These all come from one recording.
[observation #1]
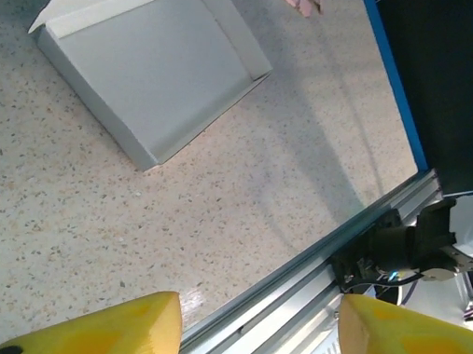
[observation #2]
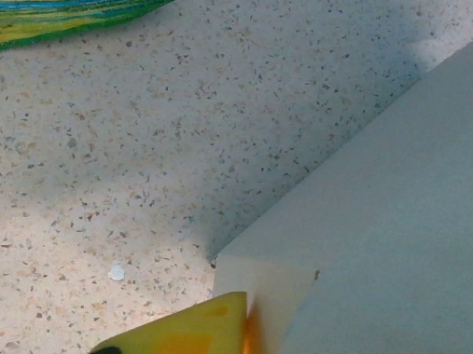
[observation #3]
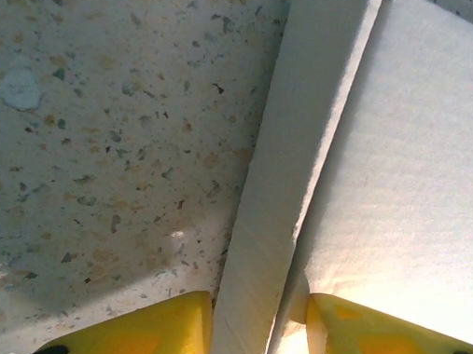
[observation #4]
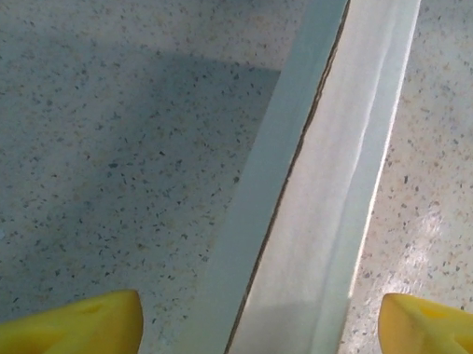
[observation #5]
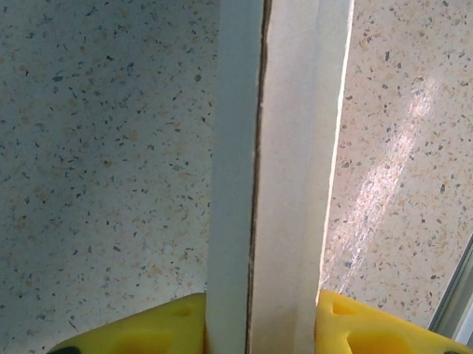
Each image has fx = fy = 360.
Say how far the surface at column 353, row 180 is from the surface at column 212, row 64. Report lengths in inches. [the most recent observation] About 4 in
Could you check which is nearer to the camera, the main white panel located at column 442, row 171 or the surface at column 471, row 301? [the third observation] The main white panel located at column 442, row 171
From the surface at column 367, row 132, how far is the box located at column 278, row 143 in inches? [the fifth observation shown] About 6 in
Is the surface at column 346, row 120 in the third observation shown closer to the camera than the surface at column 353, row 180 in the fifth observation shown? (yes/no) Yes
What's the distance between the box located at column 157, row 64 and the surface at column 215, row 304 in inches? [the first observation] About 9 in
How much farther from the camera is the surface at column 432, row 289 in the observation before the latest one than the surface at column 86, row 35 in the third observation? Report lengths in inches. 5 in
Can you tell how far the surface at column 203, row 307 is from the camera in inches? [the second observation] About 3 in
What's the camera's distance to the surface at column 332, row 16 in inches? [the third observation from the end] About 3 in
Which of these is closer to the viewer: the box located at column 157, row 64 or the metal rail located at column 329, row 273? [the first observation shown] The box
